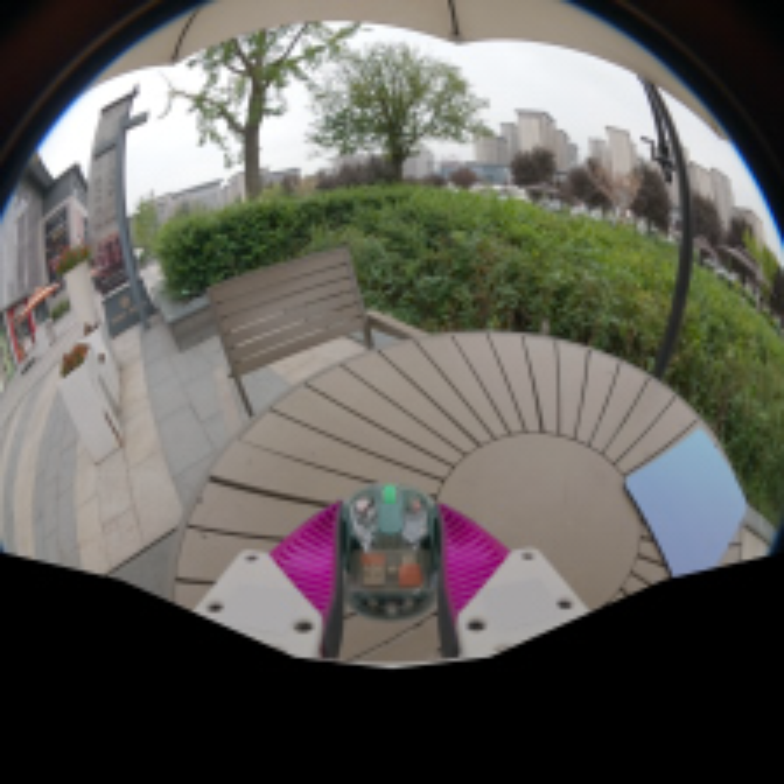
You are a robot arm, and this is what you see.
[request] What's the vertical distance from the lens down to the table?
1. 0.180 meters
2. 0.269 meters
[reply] 2
